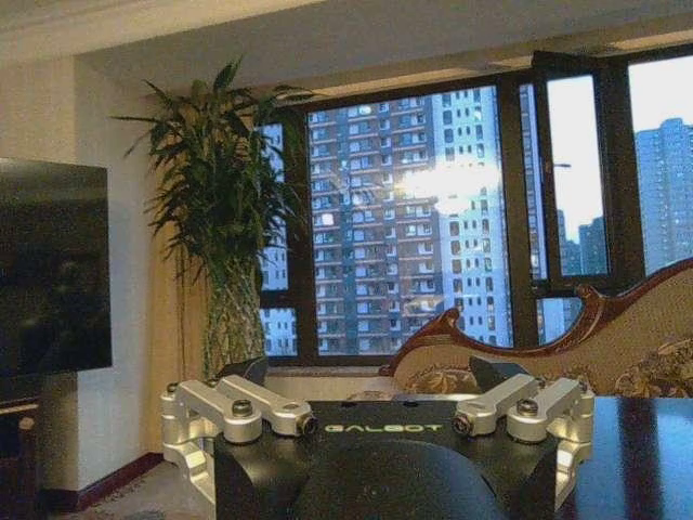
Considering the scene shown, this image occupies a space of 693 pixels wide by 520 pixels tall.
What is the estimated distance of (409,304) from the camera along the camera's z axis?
2383mm

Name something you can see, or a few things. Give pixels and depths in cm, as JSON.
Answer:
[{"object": "dark TV", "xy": [54, 272], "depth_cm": 157.2}]

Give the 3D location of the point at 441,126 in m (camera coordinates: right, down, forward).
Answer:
(0.516, -0.759, 2.349)

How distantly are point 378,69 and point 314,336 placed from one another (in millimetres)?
1474

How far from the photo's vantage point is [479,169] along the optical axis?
231.3 centimetres

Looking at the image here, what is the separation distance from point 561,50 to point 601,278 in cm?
117.3

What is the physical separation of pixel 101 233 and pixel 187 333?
0.748 meters

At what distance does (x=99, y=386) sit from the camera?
1.884 m

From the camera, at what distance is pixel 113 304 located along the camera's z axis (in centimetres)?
196.4

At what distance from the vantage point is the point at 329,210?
8.080ft

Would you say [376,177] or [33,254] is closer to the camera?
[33,254]

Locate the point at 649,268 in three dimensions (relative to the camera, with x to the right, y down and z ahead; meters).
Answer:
(1.509, 0.020, 2.119)

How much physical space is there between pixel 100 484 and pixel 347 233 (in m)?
1.684

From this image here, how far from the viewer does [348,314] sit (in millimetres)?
2439

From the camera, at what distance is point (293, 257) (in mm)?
2489

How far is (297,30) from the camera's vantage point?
1.705 meters
